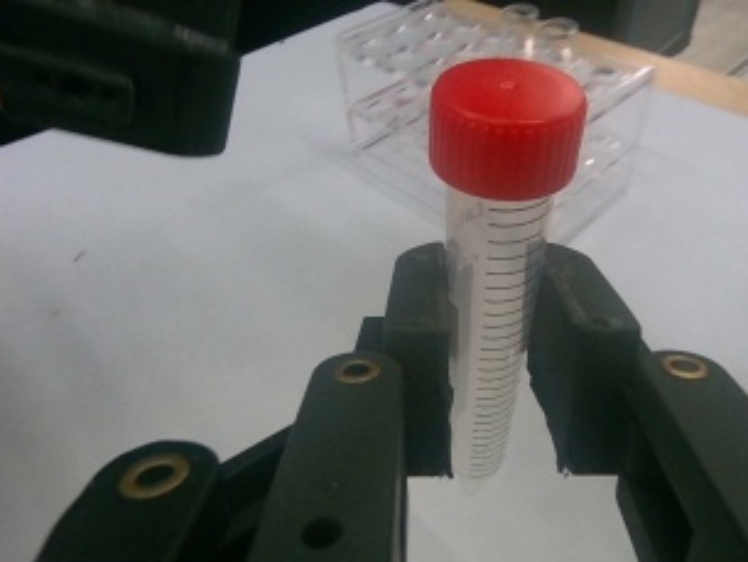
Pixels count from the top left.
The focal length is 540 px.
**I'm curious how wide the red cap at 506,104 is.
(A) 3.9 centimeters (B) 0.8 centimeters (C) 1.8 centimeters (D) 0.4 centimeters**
C

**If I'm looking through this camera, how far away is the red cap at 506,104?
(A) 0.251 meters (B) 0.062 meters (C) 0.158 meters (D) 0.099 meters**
B

